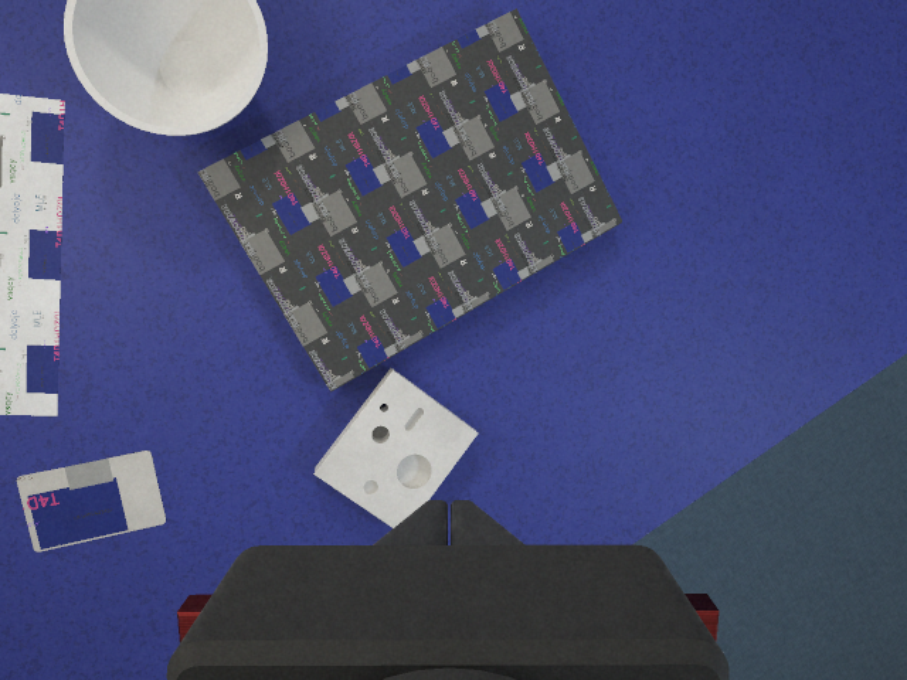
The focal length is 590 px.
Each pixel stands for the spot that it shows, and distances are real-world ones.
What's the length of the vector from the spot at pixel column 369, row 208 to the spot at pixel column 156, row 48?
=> 173 millimetres
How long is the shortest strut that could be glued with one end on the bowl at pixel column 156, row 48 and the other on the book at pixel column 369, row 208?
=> 21 millimetres
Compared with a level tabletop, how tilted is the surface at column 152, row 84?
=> 45°
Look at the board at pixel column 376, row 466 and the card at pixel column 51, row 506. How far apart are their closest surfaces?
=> 107 millimetres
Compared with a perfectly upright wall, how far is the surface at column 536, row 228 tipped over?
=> 90°
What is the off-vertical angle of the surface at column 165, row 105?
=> 42°
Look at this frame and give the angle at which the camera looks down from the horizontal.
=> 79°
